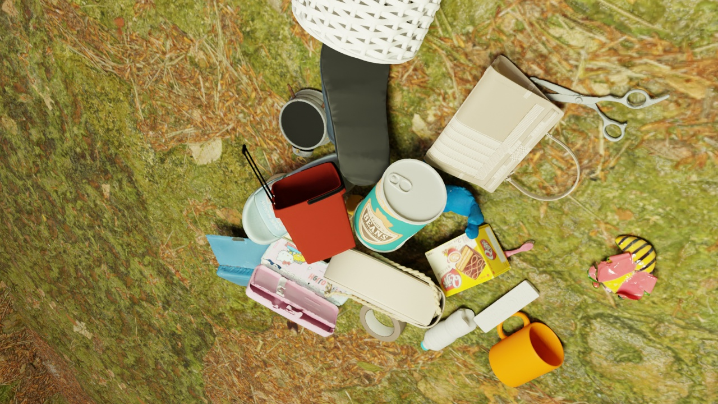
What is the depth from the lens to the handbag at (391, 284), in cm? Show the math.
Edges: (328, 262), (442, 309)
Actual size parallel to the image plane ≈ 21.5 cm
Size in pixels = √((442 - 328)² + (309 - 262)²) = 123 px
Focal length ≈ 510 px
Depth = focal length × actual size / size in pixels = 510 × 21.5 / 123 = 89.1 cm
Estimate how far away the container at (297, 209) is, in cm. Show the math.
Edges: (245, 145), (303, 255)
Actual size parallel to the image plane ≈ 19.9 cm
Size in pixels = √((303 - 245)² + (255 - 145)²) = 124 px
Depth = focal length × actual size / size in pixels = 510 × 19.9 / 124 = 81.8 cm
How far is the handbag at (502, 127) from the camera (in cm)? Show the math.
Edges: (462, 102), (577, 185)
Actual size parallel to the image plane ≈ 20.3 cm
Size in pixels = √((577 - 462)² + (185 - 102)²) = 142 px
Depth = focal length × actual size / size in pixels = 510 × 20.3 / 142 = 72.9 cm
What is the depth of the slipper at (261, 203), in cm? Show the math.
Edges: (327, 154), (267, 244)
Actual size parallel to the image plane ≈ 19.6 cm
Size in pixels = √((327 - 267)² + (244 - 154)²) = 108 px
Depth = focal length × actual size / size in pixels = 510 × 19.6 / 108 = 92.6 cm
